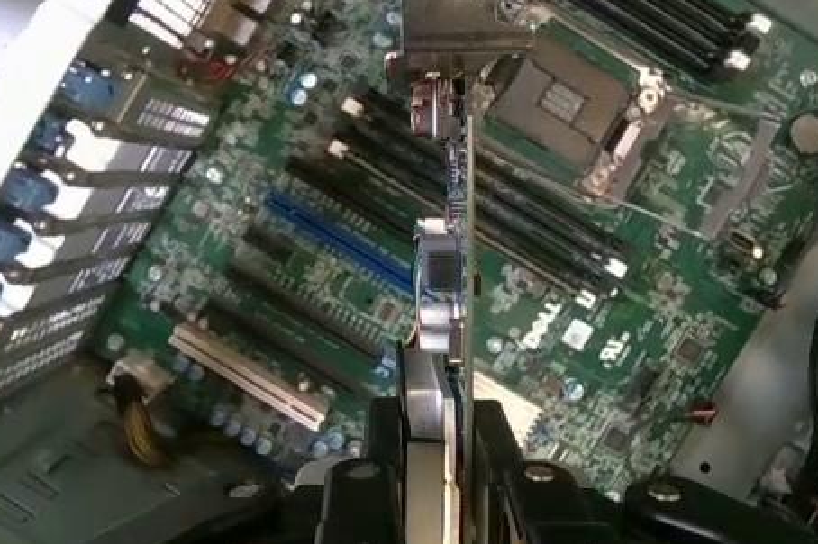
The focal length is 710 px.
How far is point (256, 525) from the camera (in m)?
0.095
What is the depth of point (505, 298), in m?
0.354
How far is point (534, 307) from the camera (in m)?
0.353
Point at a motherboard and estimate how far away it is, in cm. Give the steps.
Pixel: (667, 150)
Edge pixels: (218, 67), (744, 345)
Size in pixels = sqrt((744 - 218)^2 + (345 - 67)^2) = 595 px
Physical size: about 29.3 cm
Depth = focal length * physical size / size in pixels = 710 * 29.3 / 595 = 35.0 cm
